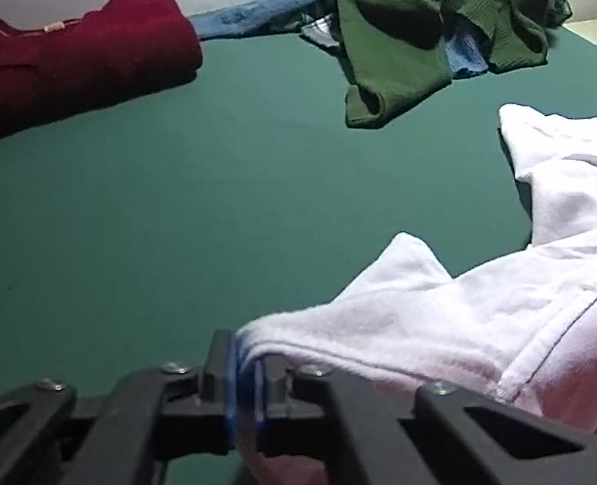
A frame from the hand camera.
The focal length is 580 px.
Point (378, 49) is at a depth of 0.568 m.
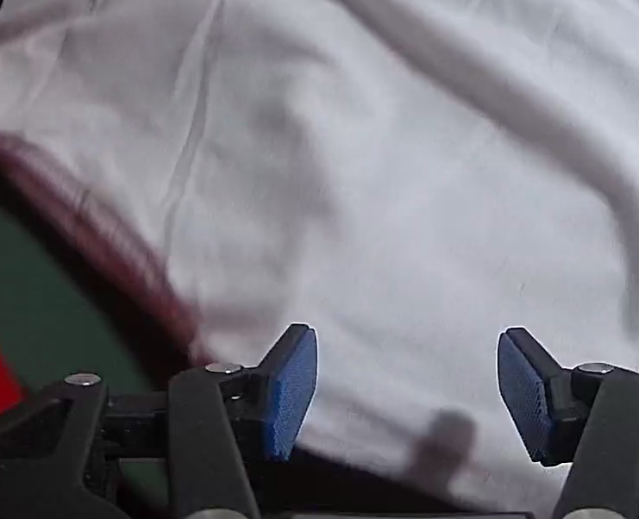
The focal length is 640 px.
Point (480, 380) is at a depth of 0.188 m.
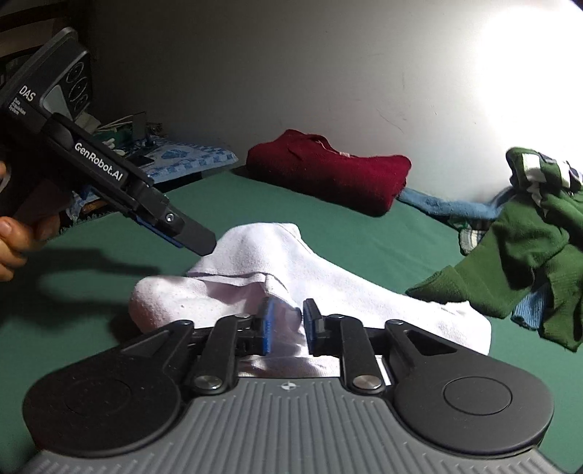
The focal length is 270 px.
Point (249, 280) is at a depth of 0.175 m.
